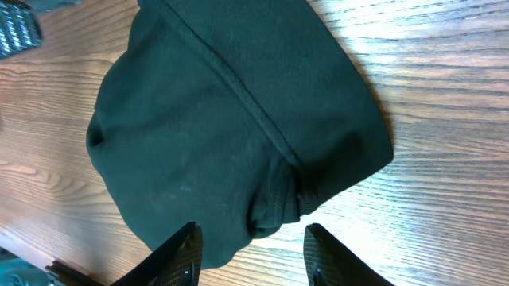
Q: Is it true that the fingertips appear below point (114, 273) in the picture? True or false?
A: False.
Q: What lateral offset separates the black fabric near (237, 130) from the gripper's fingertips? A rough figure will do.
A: Left 1 centimetre.
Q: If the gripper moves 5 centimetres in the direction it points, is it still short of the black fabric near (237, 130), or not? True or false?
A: True.
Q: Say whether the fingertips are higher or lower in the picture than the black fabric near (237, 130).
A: In the picture, the fingertips appear lower than the black fabric near (237, 130).
